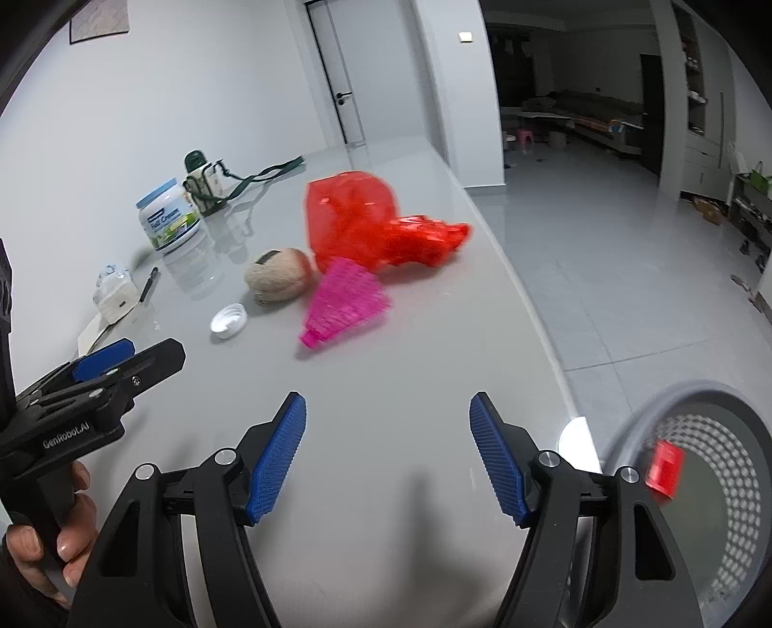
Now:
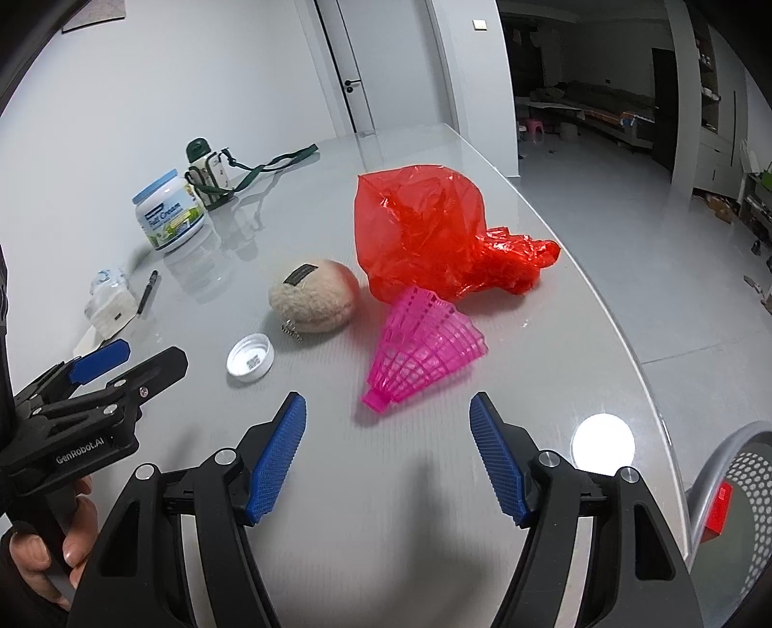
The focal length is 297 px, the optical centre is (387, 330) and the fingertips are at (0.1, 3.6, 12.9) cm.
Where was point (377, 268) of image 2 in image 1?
[319, 249]
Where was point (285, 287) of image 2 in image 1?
[255, 266]
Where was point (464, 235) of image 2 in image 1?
[374, 219]
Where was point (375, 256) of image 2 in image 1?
[318, 240]
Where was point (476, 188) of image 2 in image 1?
[390, 186]
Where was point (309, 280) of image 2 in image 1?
[272, 260]
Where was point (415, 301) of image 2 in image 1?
[342, 270]
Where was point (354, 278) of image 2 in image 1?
[308, 261]
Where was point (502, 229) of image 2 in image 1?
[419, 216]
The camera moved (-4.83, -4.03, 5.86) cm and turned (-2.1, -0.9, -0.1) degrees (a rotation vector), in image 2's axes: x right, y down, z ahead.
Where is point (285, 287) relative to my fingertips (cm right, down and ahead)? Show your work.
In image 1: (255, 266)
Lens distortion: too large to triangulate
Estimated depth ≈ 20.6 cm
Right of the camera ≈ -7.4 cm
Down from the camera ≈ -3.1 cm
From the fingertips = (right, down, depth) - fingertips = (-7.4, -3.1, 20.6) - (0.1, 3.6, 12.9) = (-7.5, -6.7, 7.7) cm
Would the fingertips close on that exact spot? no
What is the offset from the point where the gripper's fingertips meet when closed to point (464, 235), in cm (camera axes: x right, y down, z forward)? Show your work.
In image 1: (374, 219)
Lens distortion: small
With the camera's turn undone = (374, 219) rotated by (2.1, 0.9, 0.1) degrees = (379, 206)
Shift in x = 379 - 464 = -85 px
Pixels from centre = 379 - 387 = -8 px
Depth = (focal length · move right - pixels from centre · move ahead) / shift = (297 · (-4.83) - (-8) · 5.86) / (-85) = (-1434.51 - (-46.88)) / (-85) = -1387.63 / (-85) = 16.3 cm
Right of the camera ≈ 4.5 cm
Down from the camera ≈ -5.4 cm
From the fingertips = (right, down, depth) - fingertips = (4.5, -5.4, 16.3) - (0.1, 3.6, 12.9) = (4.4, -9.0, 3.4) cm
Would the fingertips close on that exact spot? no
